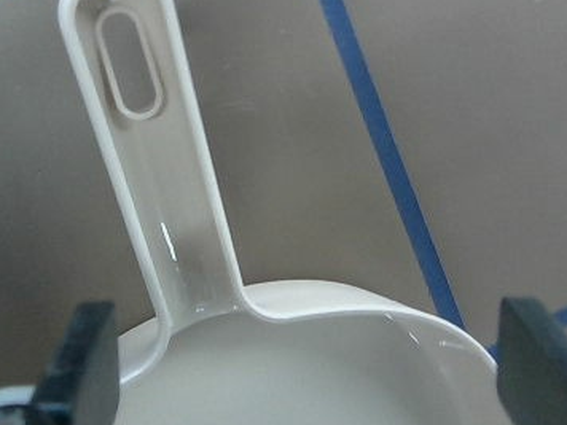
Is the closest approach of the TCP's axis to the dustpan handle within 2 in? nope
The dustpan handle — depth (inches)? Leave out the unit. 11.5
